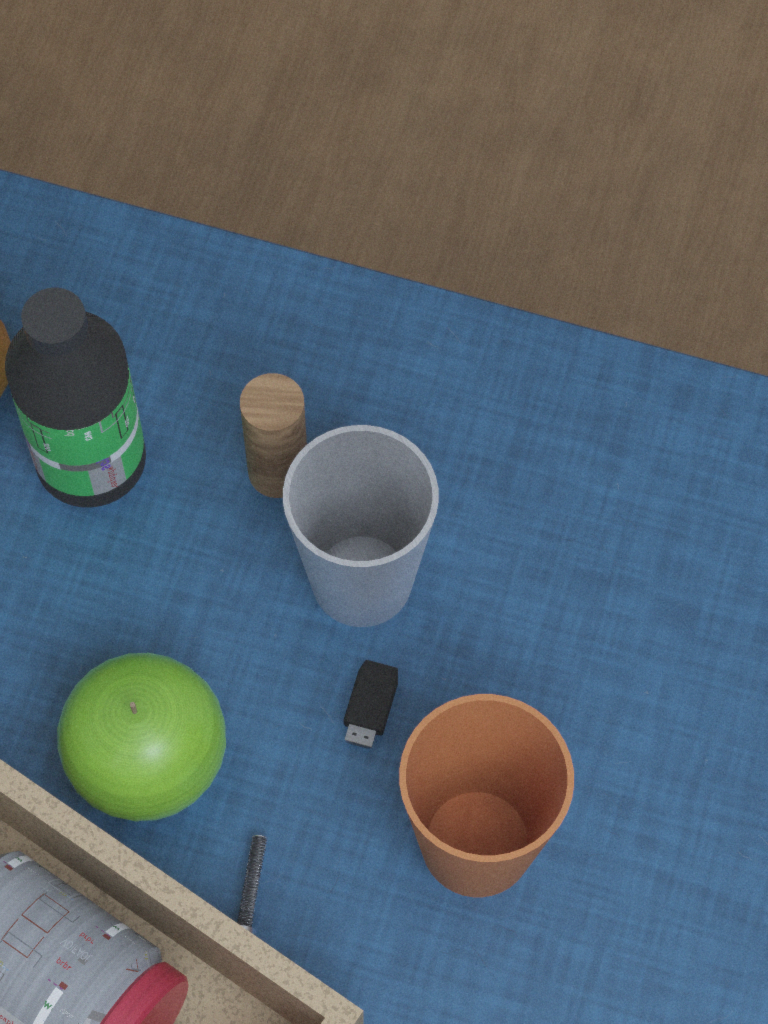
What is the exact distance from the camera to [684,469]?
1.22 metres

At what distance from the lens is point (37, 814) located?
1064 millimetres

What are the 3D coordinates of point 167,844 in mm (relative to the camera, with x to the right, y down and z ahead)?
(-107, 165, 1135)

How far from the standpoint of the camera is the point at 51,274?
1.27m

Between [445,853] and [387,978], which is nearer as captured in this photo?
[445,853]

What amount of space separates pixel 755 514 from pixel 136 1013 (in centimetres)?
42.3

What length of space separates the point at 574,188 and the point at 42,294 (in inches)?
39.58

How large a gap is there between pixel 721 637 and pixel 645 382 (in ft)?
0.49

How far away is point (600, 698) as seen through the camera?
3.829 feet

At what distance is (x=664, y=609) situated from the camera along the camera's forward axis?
118.7 cm

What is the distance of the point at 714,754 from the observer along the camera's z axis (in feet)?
3.79

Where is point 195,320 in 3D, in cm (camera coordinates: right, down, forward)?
(-10.3, -10.5, 125.5)

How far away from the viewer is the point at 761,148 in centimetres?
203.4

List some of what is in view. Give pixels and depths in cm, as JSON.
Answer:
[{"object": "cylinder", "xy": [272, 430], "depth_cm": 113.8}]

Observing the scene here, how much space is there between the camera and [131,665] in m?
1.10

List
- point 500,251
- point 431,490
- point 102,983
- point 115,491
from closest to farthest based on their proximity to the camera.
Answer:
point 102,983, point 431,490, point 115,491, point 500,251

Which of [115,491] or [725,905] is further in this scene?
[115,491]

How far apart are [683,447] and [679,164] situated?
0.85 m
